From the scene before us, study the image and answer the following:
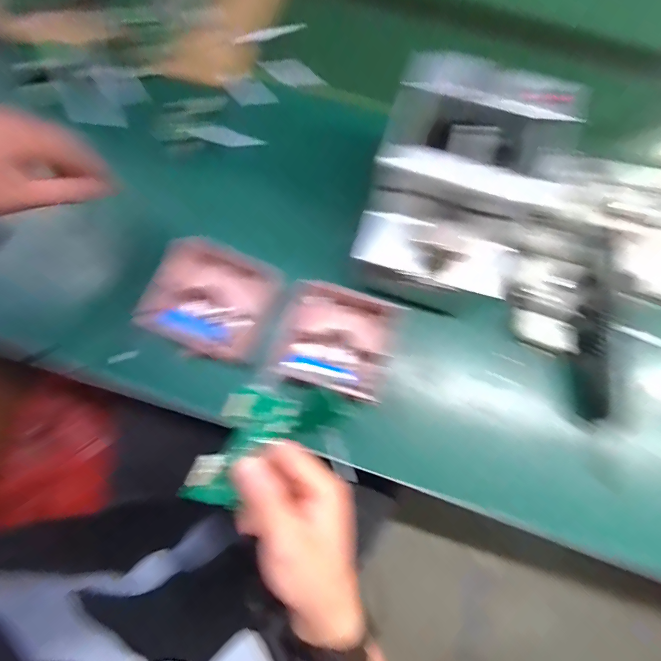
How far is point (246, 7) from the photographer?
1.815ft

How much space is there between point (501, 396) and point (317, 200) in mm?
459

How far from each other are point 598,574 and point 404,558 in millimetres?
615

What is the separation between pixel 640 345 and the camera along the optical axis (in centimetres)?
48.8

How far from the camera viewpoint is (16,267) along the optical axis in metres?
0.368

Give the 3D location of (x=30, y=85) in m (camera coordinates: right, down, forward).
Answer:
(-0.376, -0.307, 0.460)

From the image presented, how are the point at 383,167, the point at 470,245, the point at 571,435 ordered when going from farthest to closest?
the point at 571,435
the point at 470,245
the point at 383,167

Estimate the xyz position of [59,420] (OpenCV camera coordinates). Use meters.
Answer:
(-0.754, 0.252, 1.013)

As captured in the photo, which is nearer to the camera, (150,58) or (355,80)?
(150,58)

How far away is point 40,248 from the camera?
14.58 inches

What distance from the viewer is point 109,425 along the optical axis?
106.7 centimetres

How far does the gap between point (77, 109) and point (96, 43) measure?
0.085 metres

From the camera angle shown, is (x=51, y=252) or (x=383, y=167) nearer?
(x=383, y=167)

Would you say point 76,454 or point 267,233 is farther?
point 76,454

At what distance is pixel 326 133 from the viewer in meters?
0.590

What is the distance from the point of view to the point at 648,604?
97.0cm

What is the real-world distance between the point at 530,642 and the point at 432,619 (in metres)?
0.496

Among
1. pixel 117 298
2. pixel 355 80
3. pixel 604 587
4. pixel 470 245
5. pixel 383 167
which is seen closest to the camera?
pixel 383 167

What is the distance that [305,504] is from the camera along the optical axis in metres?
0.262

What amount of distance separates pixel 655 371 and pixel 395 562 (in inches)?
24.20

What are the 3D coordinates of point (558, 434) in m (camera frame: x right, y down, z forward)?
(0.263, 0.121, 0.424)

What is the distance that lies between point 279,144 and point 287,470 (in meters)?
0.476

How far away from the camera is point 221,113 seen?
46.8cm
